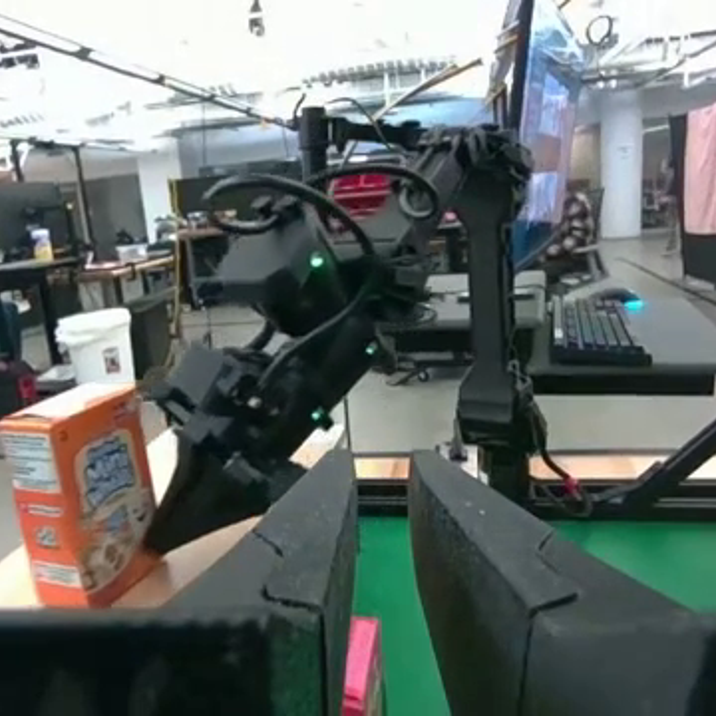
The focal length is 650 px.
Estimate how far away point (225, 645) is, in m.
0.035
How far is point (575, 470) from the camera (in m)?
0.815
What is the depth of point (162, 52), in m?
4.971
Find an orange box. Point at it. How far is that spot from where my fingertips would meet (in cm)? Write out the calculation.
Where the fingertips would meet: at (383, 477), depth ≈ 11.0 cm
Orange box: at (72, 440), depth ≈ 35.3 cm
Ahead = object depth − fingertip depth = 35.3 − 11.0 = 24.3 cm
Right of the fingertips ≈ -14.8 cm
Down from the fingertips ≈ 2.3 cm
Total distance = √(ahead² + right² + down²) = √(24.3² + (-14.8)² + 2.3²) = 28.5 cm
